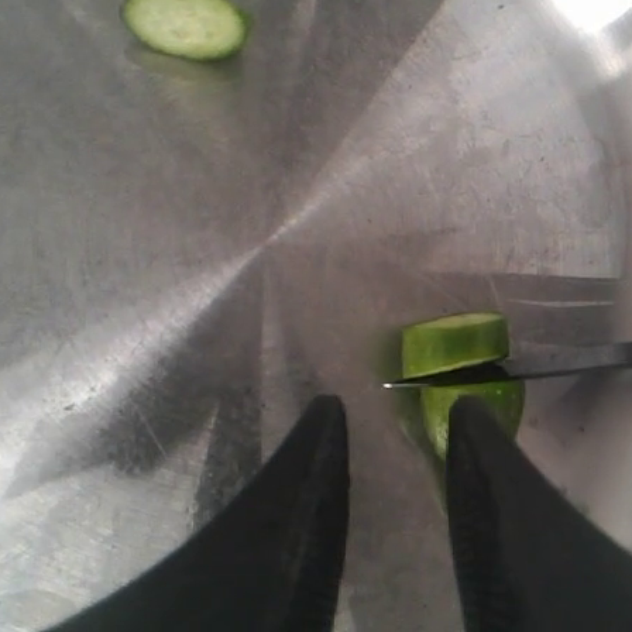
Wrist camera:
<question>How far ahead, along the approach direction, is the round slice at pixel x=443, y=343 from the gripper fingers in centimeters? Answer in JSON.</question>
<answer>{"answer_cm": 4.0}</answer>
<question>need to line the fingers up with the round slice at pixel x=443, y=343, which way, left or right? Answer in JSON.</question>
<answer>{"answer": "right"}</answer>
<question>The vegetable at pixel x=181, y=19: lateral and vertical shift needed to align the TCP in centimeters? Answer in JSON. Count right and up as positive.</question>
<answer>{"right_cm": -4.9, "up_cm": 6.8}</answer>
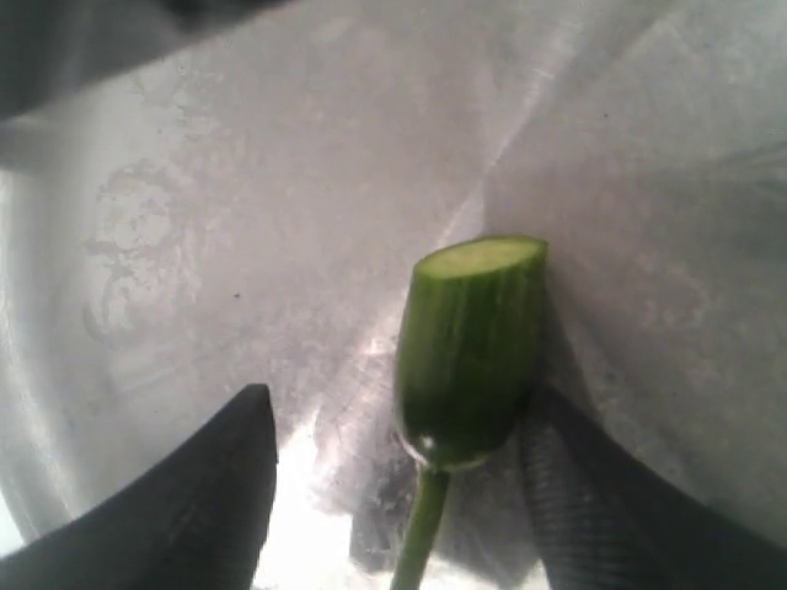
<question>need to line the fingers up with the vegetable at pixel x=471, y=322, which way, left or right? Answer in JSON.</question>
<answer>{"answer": "right"}</answer>
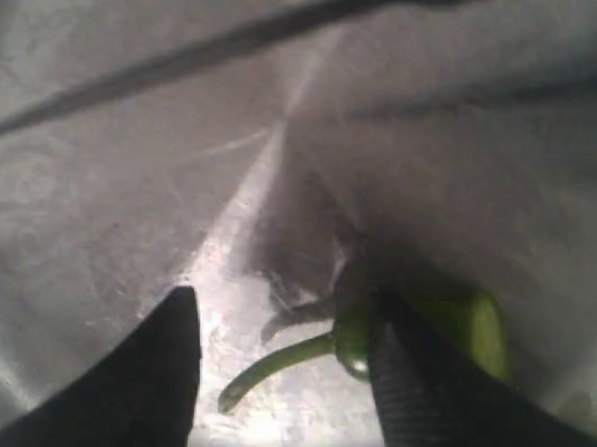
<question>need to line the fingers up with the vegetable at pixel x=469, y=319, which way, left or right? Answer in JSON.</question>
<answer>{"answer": "right"}</answer>
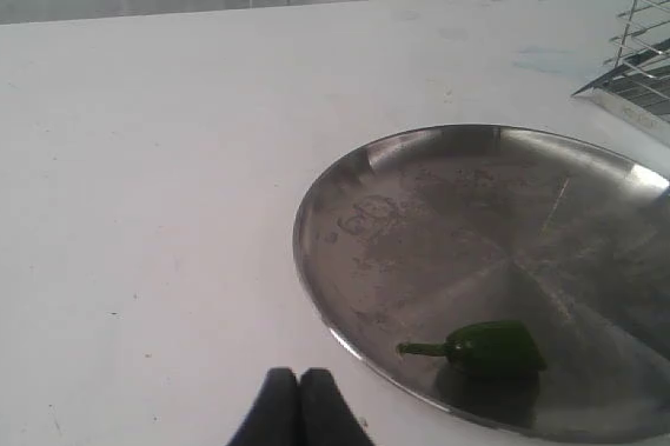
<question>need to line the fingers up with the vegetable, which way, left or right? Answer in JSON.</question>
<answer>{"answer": "right"}</answer>
